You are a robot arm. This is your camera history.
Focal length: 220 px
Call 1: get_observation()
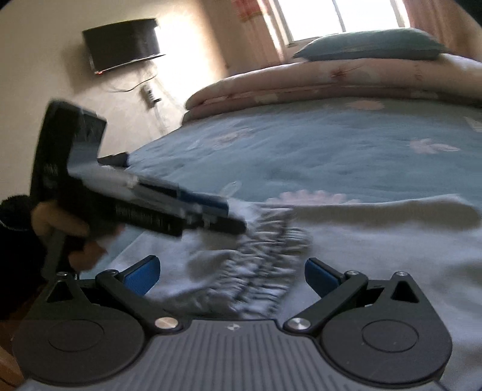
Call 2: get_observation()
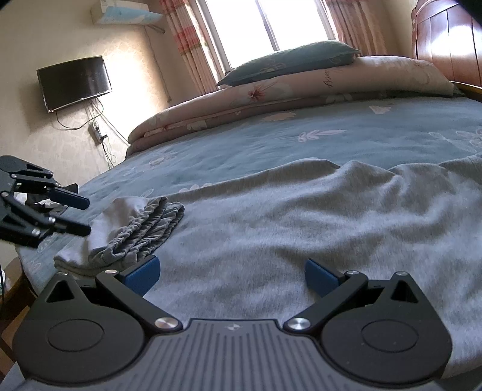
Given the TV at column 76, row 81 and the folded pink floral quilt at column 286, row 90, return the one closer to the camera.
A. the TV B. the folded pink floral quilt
B
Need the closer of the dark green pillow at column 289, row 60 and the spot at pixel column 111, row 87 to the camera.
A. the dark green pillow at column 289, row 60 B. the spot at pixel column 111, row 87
A
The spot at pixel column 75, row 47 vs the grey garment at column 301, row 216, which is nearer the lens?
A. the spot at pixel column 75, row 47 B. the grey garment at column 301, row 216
B
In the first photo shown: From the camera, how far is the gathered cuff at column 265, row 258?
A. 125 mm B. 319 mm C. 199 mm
C
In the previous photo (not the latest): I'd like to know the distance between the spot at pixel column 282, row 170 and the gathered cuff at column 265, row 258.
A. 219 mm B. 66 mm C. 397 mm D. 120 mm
A
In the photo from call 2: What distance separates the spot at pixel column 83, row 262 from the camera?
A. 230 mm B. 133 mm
A
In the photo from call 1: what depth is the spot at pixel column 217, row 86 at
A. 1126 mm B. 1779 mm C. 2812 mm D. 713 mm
A
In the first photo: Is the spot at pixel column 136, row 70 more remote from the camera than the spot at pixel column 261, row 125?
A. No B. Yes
B
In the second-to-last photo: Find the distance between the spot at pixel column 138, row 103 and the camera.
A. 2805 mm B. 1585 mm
B
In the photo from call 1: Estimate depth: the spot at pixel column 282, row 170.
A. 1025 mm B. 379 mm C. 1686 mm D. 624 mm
B
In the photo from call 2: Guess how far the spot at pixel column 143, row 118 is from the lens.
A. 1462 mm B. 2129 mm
B
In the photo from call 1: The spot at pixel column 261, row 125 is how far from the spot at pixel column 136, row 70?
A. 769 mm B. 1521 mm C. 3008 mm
B
